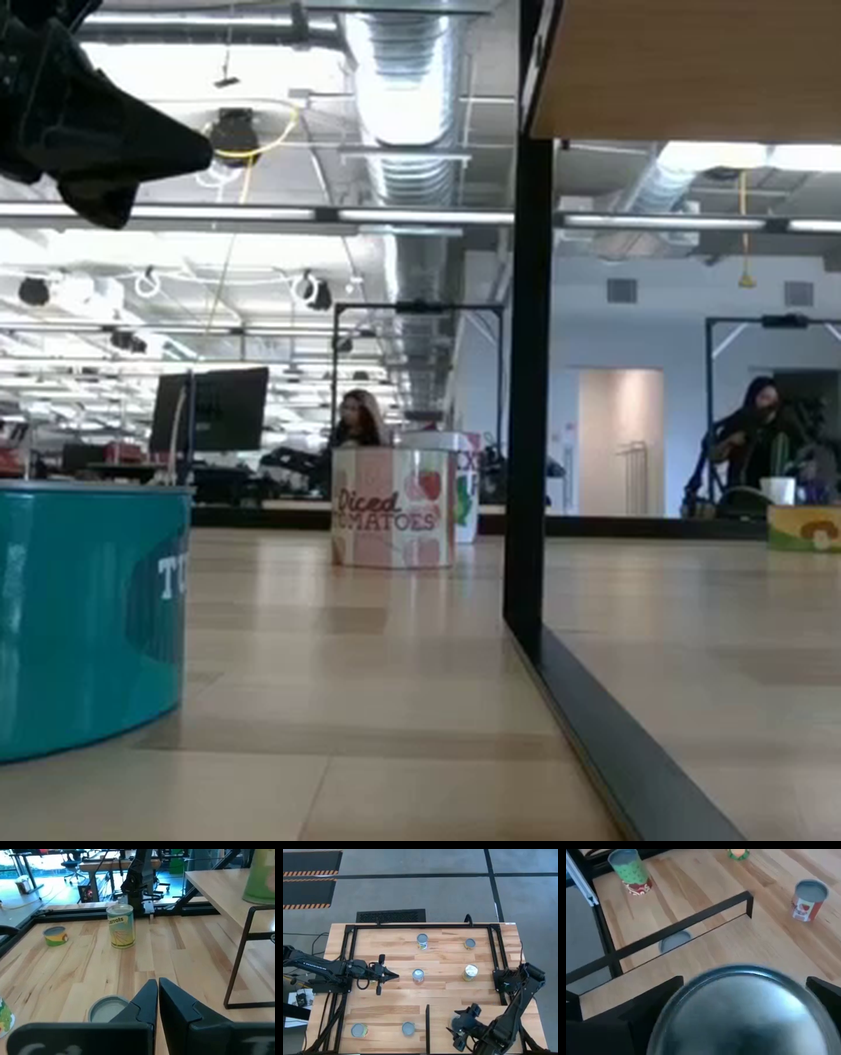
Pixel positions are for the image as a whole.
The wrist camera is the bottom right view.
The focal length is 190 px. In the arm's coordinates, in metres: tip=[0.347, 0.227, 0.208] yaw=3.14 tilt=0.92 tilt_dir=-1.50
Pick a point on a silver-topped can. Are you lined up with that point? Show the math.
Silver-topped can: at (739, 1012)
Spot straight below the gripper: (747, 1036)
Gap right in the image ~ -0.003 m
Gap up in the image ~ -0.023 m (measured parallel to the ground, though from here the point appears above the landing spot)
Image right, in the arm's axes = (cos(yaw), sin(yaw)) = (cos(3.14), sin(3.14)) = (-1.000, 0.002)
Image up, in the arm's axes = (-sin(yaw), cos(yaw)) = (-0.002, -1.000)
Move = gap right * image right + gap up * image up = -0.003 * (-1.000, 0.002) + (-0.023) * (-0.002, -1.000) = (0.003, 0.023) m
New position = tip + move = (0.347, 0.227) + (0.003, 0.023) = (0.350, 0.250) m
Length of the move = sqrt(0.003**2 + 0.023**2) = 0.023 m
Lined up (within 0.02 m)? 0.023 >= 0.02, so no
